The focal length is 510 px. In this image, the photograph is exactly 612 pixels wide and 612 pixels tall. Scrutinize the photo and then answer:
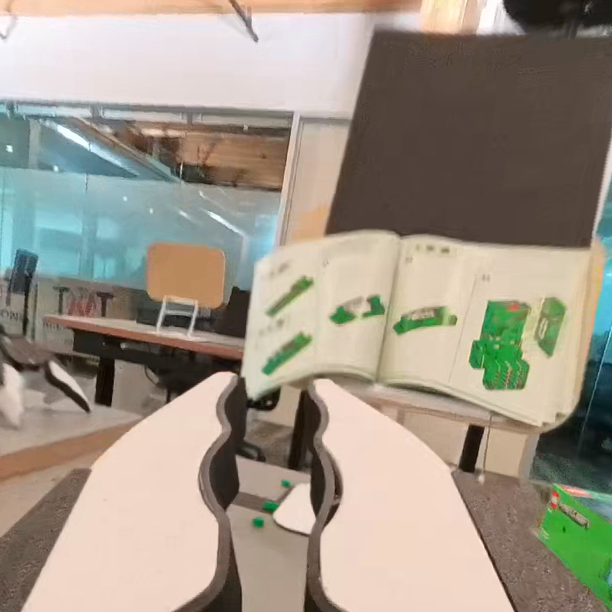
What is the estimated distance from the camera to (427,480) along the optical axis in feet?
0.291

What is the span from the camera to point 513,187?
24.73 inches

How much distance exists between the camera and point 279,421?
4.259 metres

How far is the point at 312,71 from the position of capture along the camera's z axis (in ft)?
13.946

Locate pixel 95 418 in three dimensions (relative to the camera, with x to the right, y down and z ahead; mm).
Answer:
(-323, 177, 742)

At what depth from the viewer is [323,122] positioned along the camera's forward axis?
426.6 cm

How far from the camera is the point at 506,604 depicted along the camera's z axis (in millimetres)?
64

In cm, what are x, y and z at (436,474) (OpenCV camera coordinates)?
(2.4, 3.2, 9.1)

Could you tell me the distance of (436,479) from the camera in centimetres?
8.9

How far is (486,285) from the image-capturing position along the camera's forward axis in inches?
22.86

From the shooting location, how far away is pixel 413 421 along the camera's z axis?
3.917 metres
